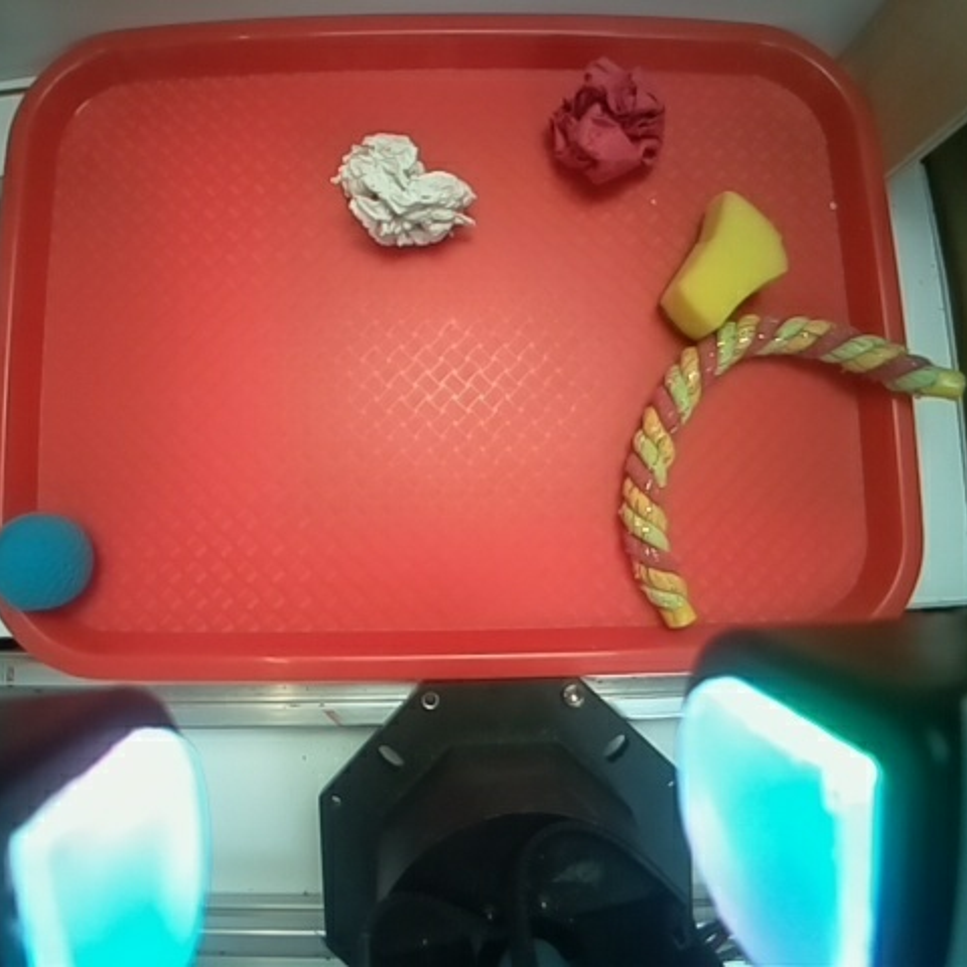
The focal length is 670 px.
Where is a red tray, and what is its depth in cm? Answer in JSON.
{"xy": [442, 585], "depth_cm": 28.7}
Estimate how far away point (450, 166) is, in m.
0.303
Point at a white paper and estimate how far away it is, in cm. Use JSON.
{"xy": [403, 192], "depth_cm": 28.5}
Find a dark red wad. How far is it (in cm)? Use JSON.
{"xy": [605, 121], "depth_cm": 27.4}
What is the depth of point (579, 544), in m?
0.290
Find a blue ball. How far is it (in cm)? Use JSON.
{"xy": [43, 563], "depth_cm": 26.4}
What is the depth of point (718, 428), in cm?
29.6
